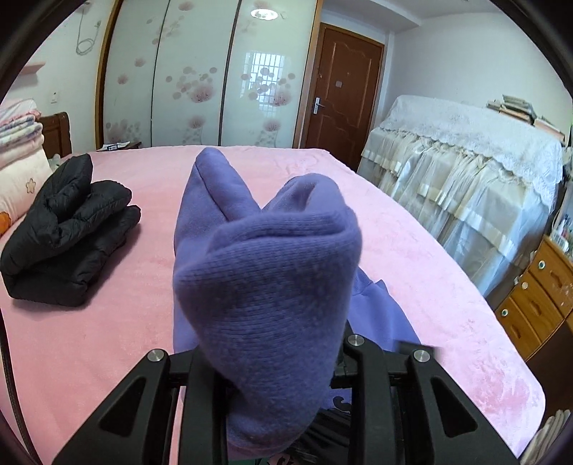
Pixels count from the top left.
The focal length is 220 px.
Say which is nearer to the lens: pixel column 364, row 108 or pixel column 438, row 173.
pixel column 438, row 173
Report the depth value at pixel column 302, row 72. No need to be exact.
61 inches
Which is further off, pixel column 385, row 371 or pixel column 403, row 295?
pixel column 403, row 295
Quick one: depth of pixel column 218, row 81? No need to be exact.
58 inches
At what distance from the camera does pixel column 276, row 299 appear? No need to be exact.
2 inches
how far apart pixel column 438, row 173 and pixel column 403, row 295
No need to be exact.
39 inches
